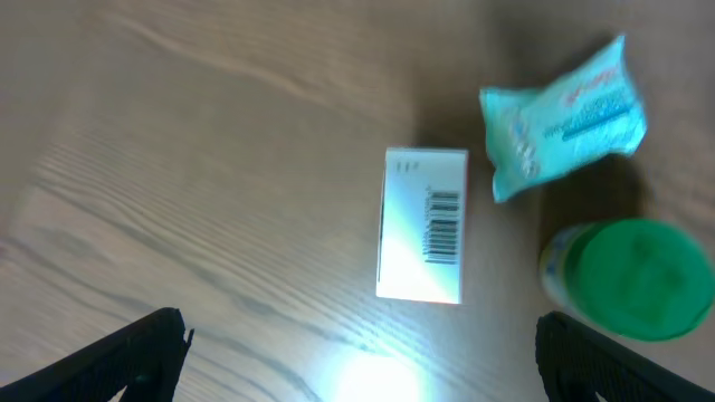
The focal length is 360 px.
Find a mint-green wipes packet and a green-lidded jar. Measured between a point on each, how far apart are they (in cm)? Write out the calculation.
Mint-green wipes packet: pixel (566, 123), depth ~ 25.1 cm
Green-lidded jar: pixel (627, 268), depth ~ 19.6 cm
Gap across the image ~ 9.1 cm
Depth gap = 25.1 - 19.6 = 5.5 cm
Distance = sqrt(gap across the image**2 + depth gap**2) = sqrt(9.1**2 + 5.5**2) = 10.6 cm
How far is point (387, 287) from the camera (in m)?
0.160
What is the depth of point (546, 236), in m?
0.282
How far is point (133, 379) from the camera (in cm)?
7.8
